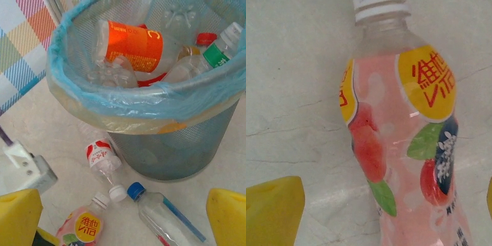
Relative to the jaws, the side-to-side position of the pink bottle at [404, 151] is 0.004 metres right.
Depth-wise, along the approach, the pink bottle at [404, 151] lies in front of the fingers by 0.032 metres.
